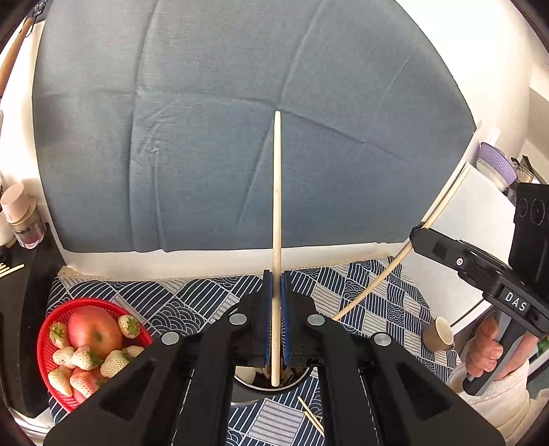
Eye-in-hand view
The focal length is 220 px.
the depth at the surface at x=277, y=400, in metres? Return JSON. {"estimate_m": 0.256}
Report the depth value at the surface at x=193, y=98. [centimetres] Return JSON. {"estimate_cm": 22.9}
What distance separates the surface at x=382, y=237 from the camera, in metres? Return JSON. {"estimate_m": 0.707}
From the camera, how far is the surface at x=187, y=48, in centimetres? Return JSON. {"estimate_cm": 17.8}
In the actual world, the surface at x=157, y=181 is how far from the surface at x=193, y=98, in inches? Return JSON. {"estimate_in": 5.3}
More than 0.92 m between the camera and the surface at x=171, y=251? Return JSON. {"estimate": false}
